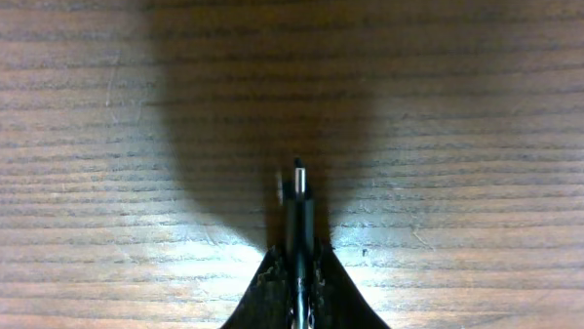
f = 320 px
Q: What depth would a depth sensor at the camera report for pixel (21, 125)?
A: Roughly 7.4 centimetres
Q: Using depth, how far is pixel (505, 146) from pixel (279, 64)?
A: Roughly 5.9 centimetres
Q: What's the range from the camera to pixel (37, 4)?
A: Roughly 6.1 centimetres
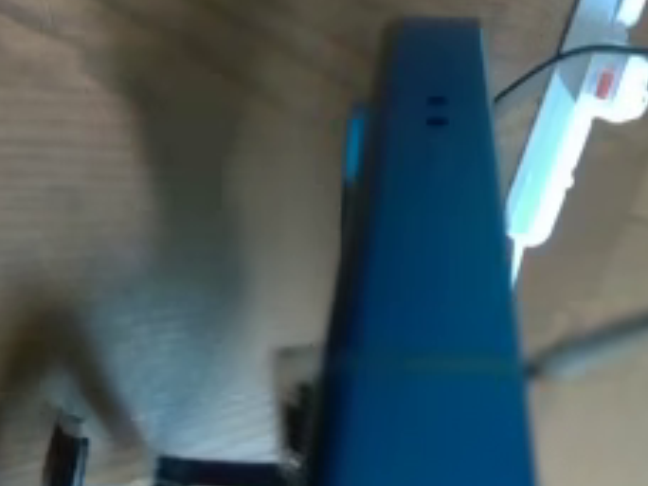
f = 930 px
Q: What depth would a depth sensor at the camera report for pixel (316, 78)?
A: Roughly 37.3 centimetres
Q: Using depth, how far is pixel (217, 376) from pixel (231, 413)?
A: Roughly 3.0 centimetres
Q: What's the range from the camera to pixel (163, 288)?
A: Roughly 34.5 centimetres
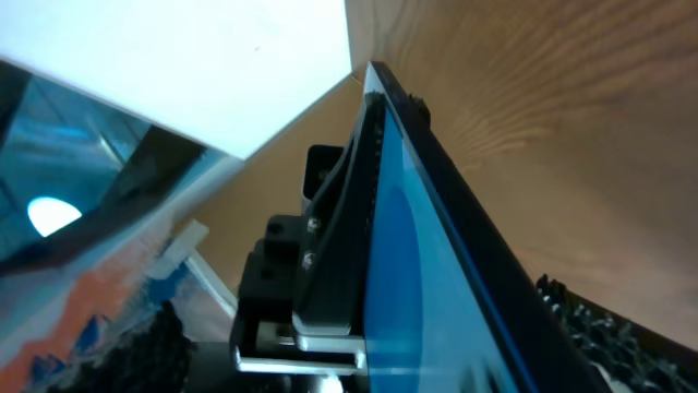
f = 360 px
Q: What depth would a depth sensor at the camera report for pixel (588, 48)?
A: Roughly 24.8 centimetres
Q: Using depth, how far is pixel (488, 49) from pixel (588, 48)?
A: Roughly 11.1 centimetres
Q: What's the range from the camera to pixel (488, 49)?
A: Roughly 34.7 centimetres
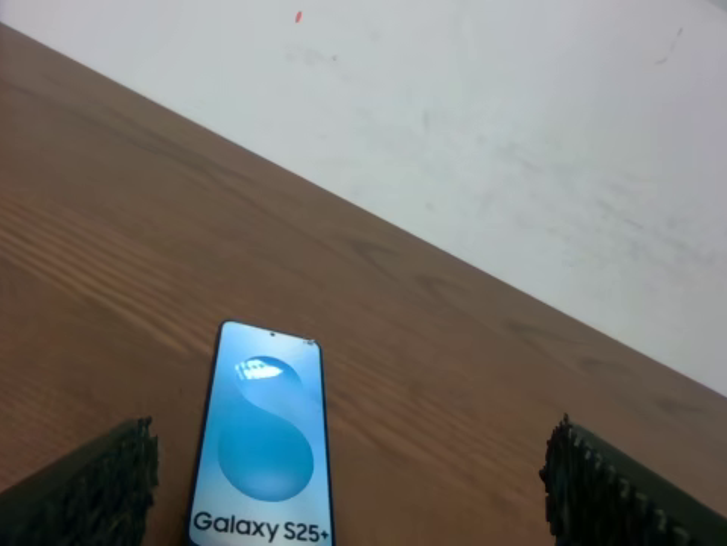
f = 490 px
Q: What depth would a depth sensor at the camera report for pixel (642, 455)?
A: Roughly 45.5 centimetres
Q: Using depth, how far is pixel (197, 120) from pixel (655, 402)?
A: Roughly 63.5 centimetres
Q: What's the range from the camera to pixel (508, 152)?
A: Roughly 56.8 centimetres
